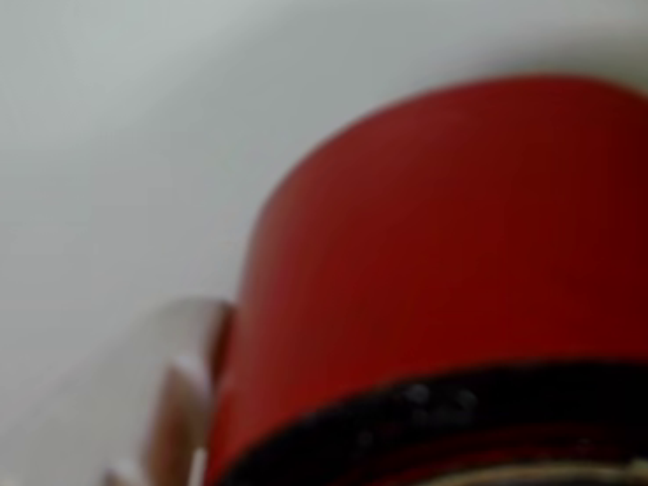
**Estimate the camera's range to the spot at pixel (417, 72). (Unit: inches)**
5.4 inches

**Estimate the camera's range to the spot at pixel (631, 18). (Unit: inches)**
5.2 inches

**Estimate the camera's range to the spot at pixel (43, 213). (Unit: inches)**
6.3 inches

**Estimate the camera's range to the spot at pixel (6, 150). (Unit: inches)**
6.1 inches

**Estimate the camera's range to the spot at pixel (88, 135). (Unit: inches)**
6.0 inches

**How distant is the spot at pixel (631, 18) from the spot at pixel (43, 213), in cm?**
12.3 centimeters

